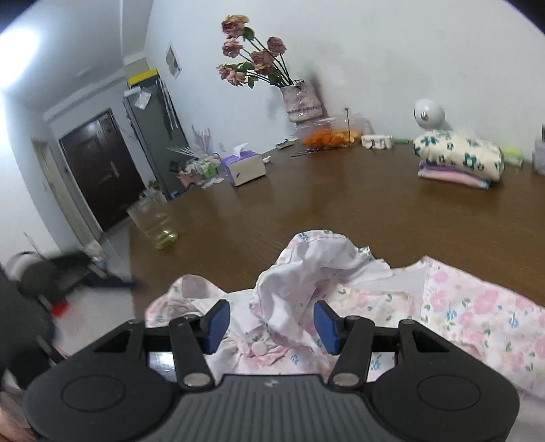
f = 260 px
How wide is the tissue box at pixel [245, 168], for grasping purposes?
=> 0.097m.
Which has the lower depth value, the tissue box at pixel [245, 168] or the flower vase at pixel [301, 102]?
=> The tissue box.
